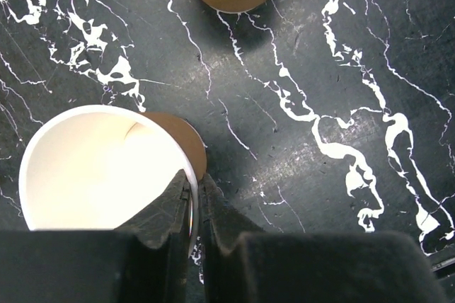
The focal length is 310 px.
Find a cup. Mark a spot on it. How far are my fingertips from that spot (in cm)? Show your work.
Where the fingertips would meet: at (194, 178), depth ≈ 14.9 cm
Cup: at (107, 153), depth ≈ 19.6 cm
Ahead = object depth - fingertip depth = 19.6 - 14.9 = 4.7 cm
Right of the fingertips ≈ -5.6 cm
Down from the fingertips ≈ -1.0 cm
Straight-line distance = √(ahead² + right² + down²) = √(4.7² + (-5.6)² + (-1.0)²) = 7.4 cm
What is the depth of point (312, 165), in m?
0.231
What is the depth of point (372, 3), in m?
0.216
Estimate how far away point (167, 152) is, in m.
0.210
